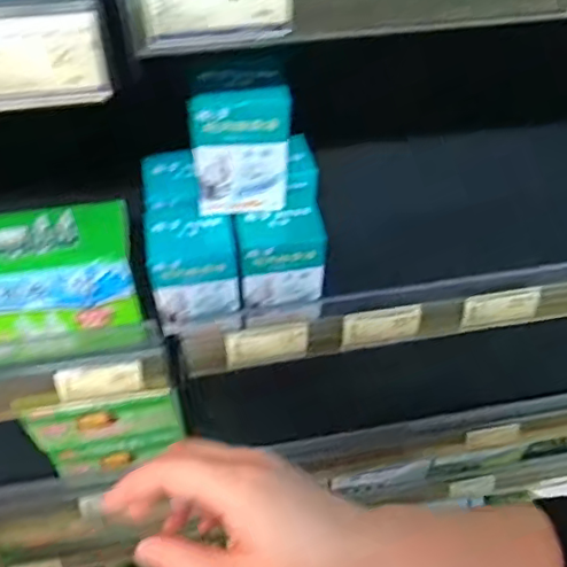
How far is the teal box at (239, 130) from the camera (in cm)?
44.7
